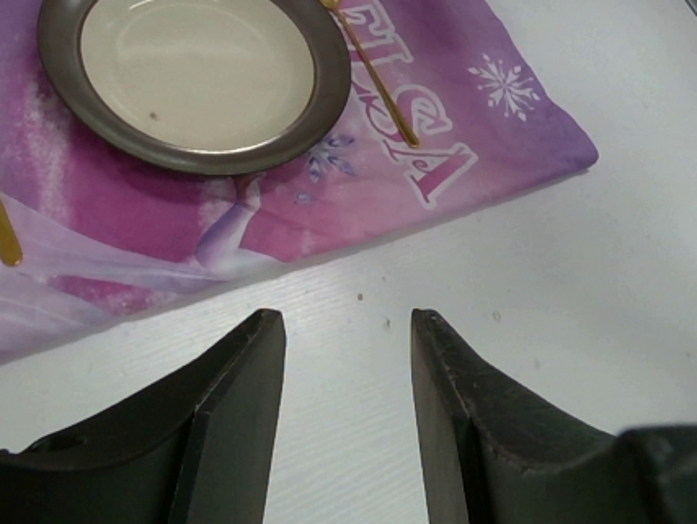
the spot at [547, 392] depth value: 46.7 centimetres
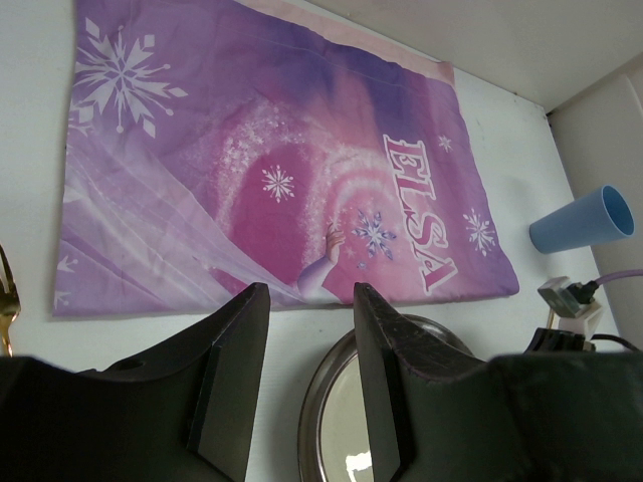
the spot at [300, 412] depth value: 35.1 centimetres
